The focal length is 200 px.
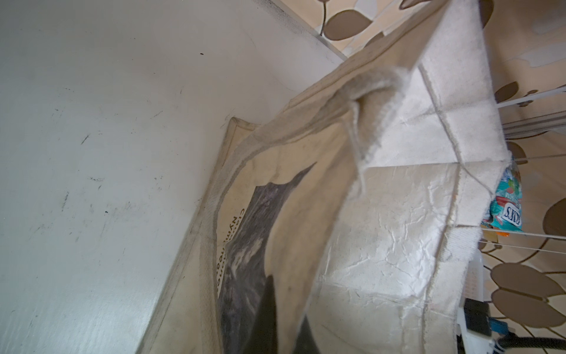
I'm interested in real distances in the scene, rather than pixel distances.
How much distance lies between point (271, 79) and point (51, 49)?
287 millimetres

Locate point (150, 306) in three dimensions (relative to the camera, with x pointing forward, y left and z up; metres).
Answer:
(0.251, 0.170, -0.154)

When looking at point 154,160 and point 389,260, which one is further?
point 154,160

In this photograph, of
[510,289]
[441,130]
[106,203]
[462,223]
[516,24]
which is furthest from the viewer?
[510,289]

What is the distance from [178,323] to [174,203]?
0.486 feet

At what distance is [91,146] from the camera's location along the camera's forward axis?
235 mm

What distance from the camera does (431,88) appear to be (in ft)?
0.448

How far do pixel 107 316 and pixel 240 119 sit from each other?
0.295 metres

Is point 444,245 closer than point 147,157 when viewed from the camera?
Yes

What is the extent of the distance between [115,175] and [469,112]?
0.365 m

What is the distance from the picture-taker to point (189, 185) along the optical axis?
0.939 feet

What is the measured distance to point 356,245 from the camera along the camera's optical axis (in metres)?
0.245

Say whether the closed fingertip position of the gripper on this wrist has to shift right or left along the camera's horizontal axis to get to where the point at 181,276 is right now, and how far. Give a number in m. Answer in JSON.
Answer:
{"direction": "left", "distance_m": 0.139}

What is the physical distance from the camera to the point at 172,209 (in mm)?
272

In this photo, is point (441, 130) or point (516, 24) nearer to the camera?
point (441, 130)

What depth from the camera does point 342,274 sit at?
0.246 metres

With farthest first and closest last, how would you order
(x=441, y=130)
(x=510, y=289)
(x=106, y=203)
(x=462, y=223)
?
1. (x=510, y=289)
2. (x=106, y=203)
3. (x=462, y=223)
4. (x=441, y=130)

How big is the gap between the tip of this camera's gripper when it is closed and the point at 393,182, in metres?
0.197

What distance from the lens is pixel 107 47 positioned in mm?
250

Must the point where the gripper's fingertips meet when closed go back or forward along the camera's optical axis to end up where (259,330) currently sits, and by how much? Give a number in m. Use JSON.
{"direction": "back", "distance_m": 0.031}

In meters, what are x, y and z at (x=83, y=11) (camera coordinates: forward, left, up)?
(0.241, 0.245, 0.190)

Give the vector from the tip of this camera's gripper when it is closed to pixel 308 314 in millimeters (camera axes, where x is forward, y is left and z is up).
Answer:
(144, -32, -104)

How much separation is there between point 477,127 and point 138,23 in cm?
40.6

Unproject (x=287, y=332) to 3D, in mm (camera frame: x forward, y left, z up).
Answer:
(62, -1, -46)

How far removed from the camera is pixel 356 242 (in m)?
0.246

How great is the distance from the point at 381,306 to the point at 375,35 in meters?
0.513

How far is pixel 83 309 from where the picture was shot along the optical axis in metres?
0.220
